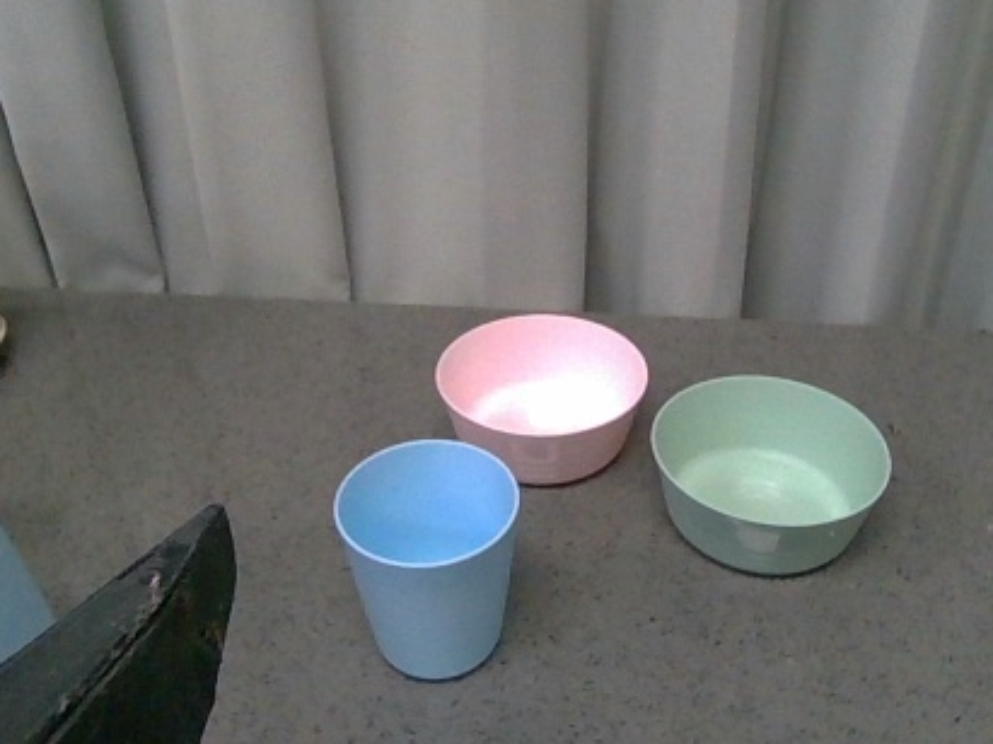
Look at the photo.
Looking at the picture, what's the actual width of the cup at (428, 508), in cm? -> Around 6.9 cm.
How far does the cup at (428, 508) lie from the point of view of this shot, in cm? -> Around 44.6 cm.
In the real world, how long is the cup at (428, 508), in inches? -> Around 4.0 in.
